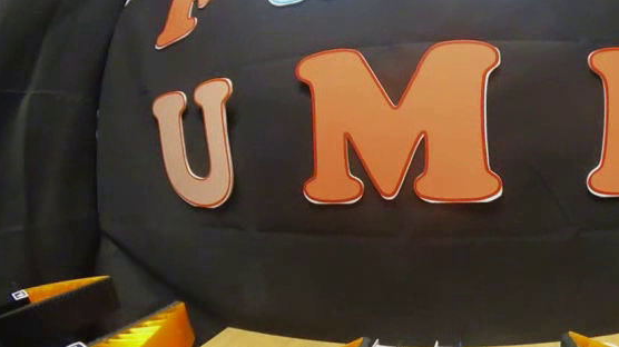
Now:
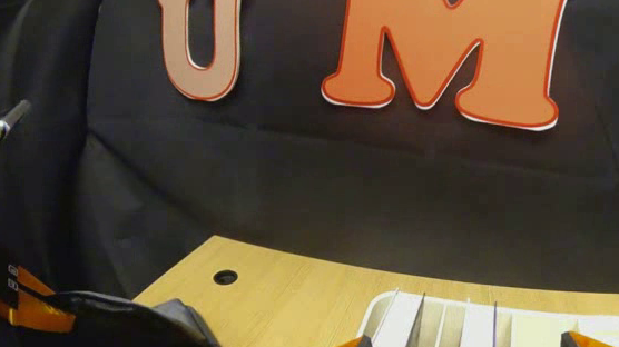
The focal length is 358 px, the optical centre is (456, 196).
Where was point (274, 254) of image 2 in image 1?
[285, 340]
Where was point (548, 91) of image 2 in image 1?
[488, 166]
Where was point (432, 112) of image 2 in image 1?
[397, 201]
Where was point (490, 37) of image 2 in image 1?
[431, 128]
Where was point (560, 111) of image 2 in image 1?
[503, 181]
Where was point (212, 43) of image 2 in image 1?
[206, 156]
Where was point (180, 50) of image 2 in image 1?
[180, 161]
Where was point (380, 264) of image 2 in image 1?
[381, 340]
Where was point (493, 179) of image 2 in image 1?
[462, 249]
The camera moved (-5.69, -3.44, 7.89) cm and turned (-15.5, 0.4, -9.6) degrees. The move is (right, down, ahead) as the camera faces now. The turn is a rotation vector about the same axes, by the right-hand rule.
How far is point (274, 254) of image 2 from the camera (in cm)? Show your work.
Match in image 1: (285, 340)
Lens distortion: too large to triangulate
Estimated depth ~ 74.5 cm
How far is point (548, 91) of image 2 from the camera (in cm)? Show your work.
Match in image 1: (488, 166)
Lens distortion: too large to triangulate
Estimated depth ~ 47.6 cm
